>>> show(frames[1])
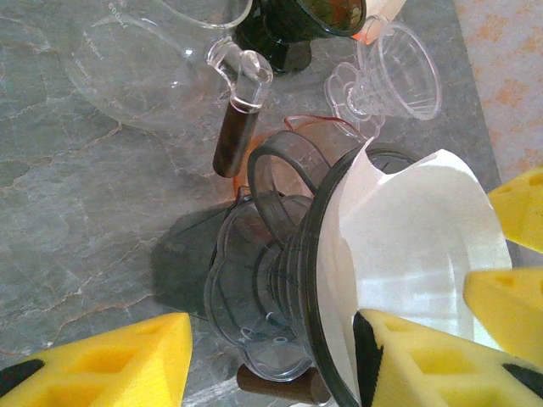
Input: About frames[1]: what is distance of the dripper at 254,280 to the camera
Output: 6.6 inches
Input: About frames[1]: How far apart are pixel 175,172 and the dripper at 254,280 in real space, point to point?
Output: 5.2 inches
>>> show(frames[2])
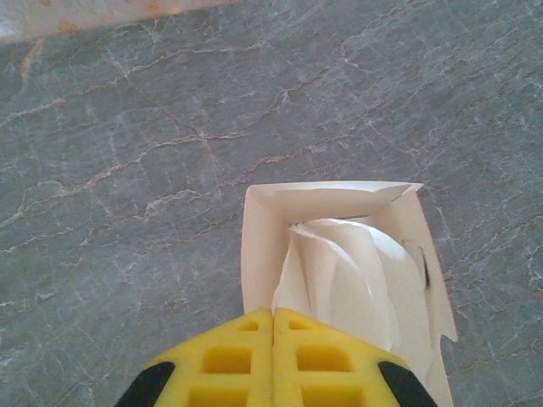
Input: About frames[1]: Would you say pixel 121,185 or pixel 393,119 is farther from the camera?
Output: Pixel 393,119
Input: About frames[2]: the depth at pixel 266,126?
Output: 9.6 inches
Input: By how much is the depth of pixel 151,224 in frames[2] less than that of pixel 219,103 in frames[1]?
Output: 2.6 inches
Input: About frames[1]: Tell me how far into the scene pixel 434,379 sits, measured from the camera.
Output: 2.3 inches
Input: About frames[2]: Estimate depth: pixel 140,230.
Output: 9.2 inches
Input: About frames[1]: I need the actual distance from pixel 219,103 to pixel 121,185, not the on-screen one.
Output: 4.6 inches
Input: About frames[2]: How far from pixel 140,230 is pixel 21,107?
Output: 5.4 inches
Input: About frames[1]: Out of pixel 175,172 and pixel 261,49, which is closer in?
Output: Pixel 175,172
